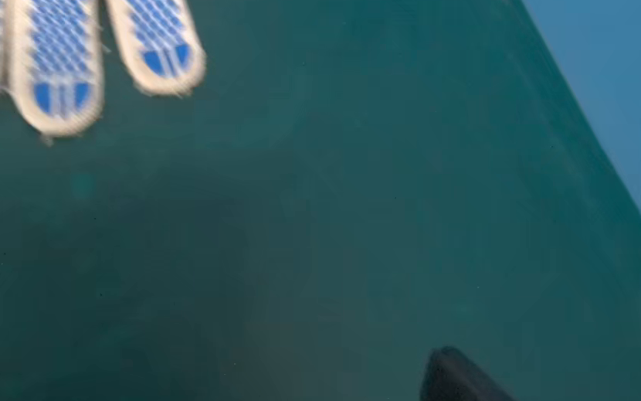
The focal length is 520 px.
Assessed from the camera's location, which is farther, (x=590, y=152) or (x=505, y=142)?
(x=590, y=152)

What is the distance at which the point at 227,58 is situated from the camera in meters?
0.193

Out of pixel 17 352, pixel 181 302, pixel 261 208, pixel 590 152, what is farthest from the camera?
pixel 590 152

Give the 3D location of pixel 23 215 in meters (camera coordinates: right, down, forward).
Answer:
(-0.089, 0.006, 0.144)

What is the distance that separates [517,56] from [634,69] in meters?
0.054

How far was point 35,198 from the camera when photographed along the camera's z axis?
0.147 metres

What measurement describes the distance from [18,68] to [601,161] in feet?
0.803

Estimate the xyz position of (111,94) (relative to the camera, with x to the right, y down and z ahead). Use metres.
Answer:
(-0.072, -0.033, 0.167)

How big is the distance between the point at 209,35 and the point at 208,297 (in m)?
0.090

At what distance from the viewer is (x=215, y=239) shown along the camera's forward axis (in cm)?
17.2

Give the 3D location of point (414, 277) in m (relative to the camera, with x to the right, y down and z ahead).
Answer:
(0.028, 0.022, 0.204)

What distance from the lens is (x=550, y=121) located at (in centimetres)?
26.2

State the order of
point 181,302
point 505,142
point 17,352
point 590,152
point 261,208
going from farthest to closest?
point 590,152
point 505,142
point 261,208
point 181,302
point 17,352

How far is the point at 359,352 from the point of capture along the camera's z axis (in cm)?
18.6

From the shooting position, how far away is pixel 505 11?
0.274 meters

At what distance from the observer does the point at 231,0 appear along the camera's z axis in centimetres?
20.2

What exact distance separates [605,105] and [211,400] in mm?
226

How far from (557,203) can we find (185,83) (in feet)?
0.514

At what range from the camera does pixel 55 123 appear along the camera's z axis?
0.153m

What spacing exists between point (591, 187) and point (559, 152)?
0.017 metres

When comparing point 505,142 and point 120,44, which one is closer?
point 120,44

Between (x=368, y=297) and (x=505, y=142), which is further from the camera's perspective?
(x=505, y=142)

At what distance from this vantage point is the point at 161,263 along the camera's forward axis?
0.162 meters
